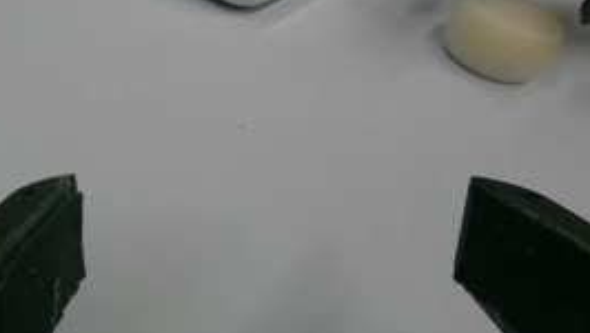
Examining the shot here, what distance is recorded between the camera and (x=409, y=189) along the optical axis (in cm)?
23.2

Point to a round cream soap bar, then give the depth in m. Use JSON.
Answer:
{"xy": [504, 36], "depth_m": 0.308}

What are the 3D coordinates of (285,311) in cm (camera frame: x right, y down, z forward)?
(-0.4, 5.1, 16.9)

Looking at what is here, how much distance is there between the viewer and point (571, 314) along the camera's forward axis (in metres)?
0.080

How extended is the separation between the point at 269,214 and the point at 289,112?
0.072 metres

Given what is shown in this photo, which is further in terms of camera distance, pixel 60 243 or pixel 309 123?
pixel 309 123

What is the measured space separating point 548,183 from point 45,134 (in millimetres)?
246

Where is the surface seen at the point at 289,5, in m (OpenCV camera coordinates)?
(-0.005, -0.113, 0.341)

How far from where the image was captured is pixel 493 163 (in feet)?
0.865

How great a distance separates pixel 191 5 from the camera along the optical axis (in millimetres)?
309

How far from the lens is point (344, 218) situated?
8.20 inches

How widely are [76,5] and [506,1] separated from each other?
0.894 feet

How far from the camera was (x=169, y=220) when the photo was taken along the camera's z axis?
18.3 cm

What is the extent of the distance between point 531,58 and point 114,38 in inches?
9.79

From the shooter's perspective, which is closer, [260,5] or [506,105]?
[506,105]

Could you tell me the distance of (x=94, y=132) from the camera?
0.206m

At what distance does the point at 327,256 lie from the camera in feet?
0.628

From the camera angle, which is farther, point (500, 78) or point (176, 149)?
point (500, 78)
